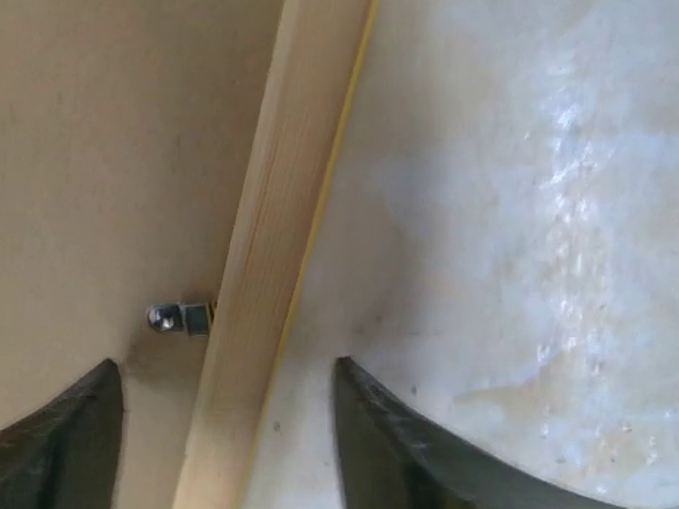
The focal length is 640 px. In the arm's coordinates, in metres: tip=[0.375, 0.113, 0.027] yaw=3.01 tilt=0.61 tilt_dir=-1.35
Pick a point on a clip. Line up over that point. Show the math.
Clip: pixel (178, 319)
Where the gripper would land: (235, 359)
Offset right in the picture ≈ -0.014 m
Offset up in the picture ≈ 0.010 m
Picture right, in the arm's axes = (cos(yaw), sin(yaw)) = (cos(3.01), sin(3.01)) = (-0.991, 0.131)
Picture up, in the arm's axes = (-sin(yaw), cos(yaw)) = (-0.131, -0.991)
Move = offset right × picture right + offset up × picture up = -0.014 × (-0.991, 0.131) + 0.010 × (-0.131, -0.991) = (0.013, -0.012) m
Goal = tip + move = (0.375, 0.113) + (0.013, -0.012) = (0.388, 0.101) m
Length of the move = √(0.013² + (-0.012)²) = 0.018 m
Lined up before moving (within 0.02 m)? 0.018 < 0.02, so yes
